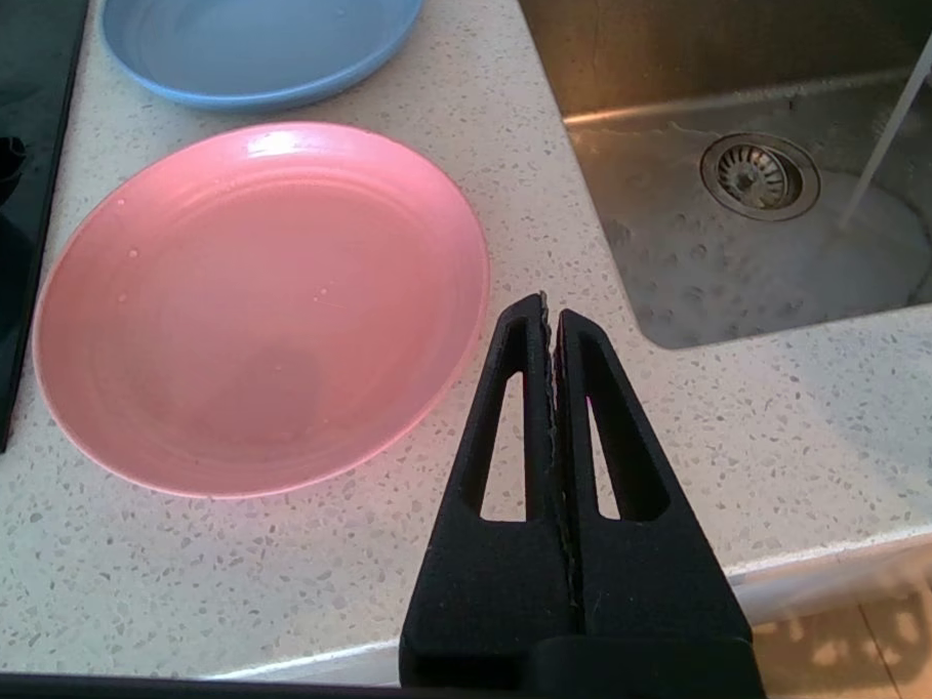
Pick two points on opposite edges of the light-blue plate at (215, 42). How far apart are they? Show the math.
Actual size ≈ 17.2 cm
Edge pixels: (106, 42), (403, 42)
Size in the image = 403 - 106 = 297 px
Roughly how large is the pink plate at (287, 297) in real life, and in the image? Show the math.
Actual size ≈ 19.7 cm
Edge pixels: (53, 415), (470, 207)
Size in the image = √((470 - 53)² + (415 - 207)²) = 466 px
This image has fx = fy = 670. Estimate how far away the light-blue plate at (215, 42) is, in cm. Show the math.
Distance from the camera = focal length × actual size / size in the image = 670 × 17.2 / 297 = 38.8 cm
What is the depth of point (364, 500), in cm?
27.4
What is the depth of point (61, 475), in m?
0.281
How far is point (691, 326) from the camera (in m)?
0.585
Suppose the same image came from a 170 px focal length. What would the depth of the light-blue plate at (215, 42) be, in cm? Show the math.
Distance from the camera = focal length × actual size / size in the image = 170 × 17.2 / 297 = 9.8 cm
